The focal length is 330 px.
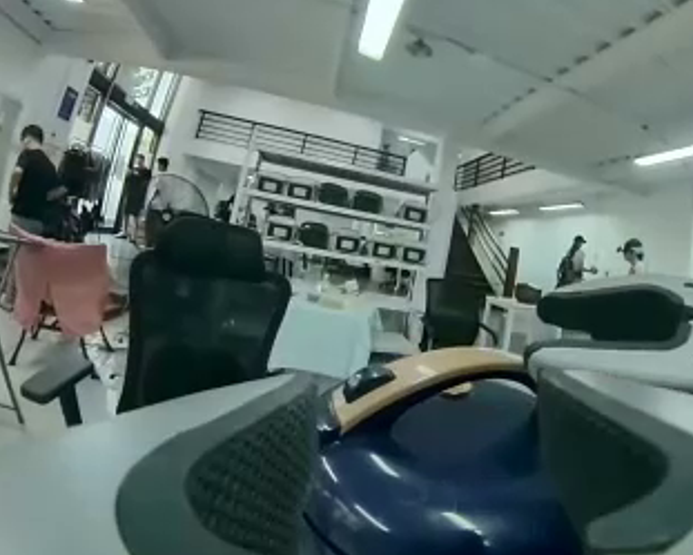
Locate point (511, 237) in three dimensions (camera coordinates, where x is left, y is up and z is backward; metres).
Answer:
(-2.727, 0.622, -5.119)

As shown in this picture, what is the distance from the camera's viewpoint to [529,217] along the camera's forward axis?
4852 millimetres

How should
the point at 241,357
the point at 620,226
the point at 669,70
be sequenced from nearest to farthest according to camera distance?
the point at 241,357
the point at 669,70
the point at 620,226

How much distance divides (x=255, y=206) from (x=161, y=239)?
2312 millimetres

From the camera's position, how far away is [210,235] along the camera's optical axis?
105.6cm

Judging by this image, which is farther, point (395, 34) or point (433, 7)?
point (395, 34)

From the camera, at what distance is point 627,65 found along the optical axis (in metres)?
1.473

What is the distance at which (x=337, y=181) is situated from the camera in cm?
323.9

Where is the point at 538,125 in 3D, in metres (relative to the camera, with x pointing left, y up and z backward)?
(-2.106, 1.686, -3.084)

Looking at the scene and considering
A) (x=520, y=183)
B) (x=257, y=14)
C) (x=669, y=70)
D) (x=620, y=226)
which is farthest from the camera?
(x=520, y=183)

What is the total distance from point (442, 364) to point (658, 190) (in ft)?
17.022

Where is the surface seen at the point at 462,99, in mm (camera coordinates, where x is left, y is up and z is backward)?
(-1150, 1860, -3026)

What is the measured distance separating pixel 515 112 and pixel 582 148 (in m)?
1.298

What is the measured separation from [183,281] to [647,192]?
5.237 m

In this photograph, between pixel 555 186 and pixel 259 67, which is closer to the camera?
pixel 259 67

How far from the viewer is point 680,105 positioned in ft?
5.773

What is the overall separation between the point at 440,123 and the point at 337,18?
1.828m

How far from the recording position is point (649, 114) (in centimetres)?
208.2

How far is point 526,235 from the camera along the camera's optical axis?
4881mm

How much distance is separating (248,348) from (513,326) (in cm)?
348.2

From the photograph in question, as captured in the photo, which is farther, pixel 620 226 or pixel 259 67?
pixel 620 226

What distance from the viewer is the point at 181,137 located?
5918 mm

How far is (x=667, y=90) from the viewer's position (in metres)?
1.654
